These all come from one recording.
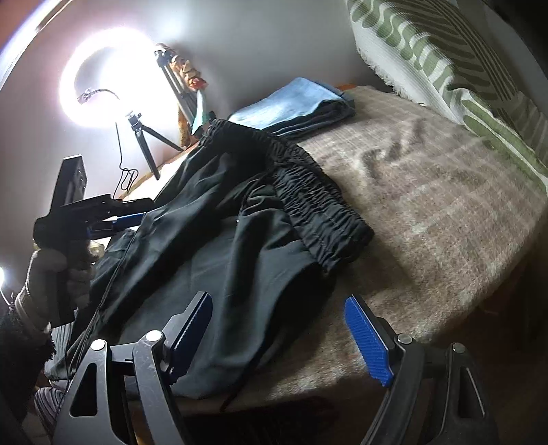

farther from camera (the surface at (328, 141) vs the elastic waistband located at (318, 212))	The surface at (328, 141)
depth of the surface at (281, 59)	45.4 cm
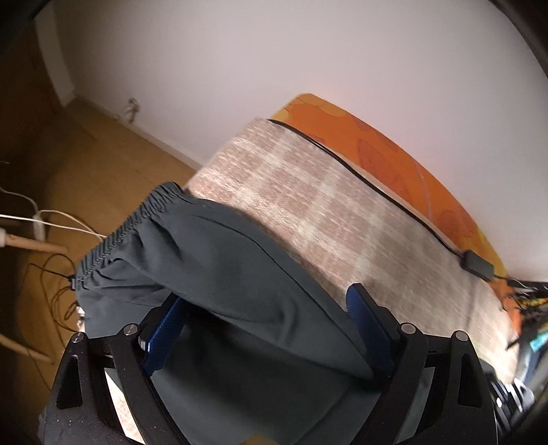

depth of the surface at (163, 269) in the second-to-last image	23.2 cm
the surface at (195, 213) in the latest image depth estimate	11.6 cm
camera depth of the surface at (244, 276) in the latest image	10.4 cm
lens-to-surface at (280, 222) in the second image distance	12.9 cm
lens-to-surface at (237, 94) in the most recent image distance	27.2 cm
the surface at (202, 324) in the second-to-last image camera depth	9.1 cm
